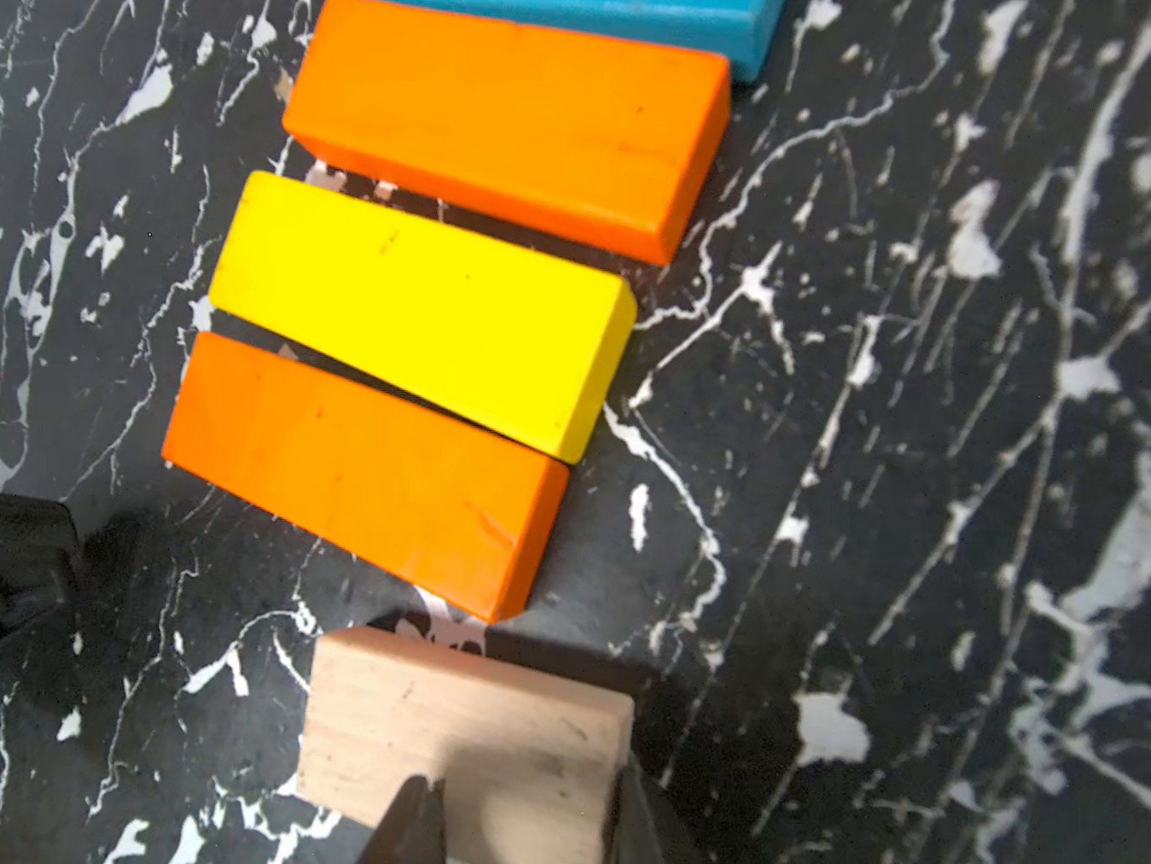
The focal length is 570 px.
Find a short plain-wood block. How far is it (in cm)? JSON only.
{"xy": [445, 720], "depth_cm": 9.3}
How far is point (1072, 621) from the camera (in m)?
0.081
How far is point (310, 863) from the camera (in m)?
0.119
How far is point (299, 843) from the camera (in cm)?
12.1
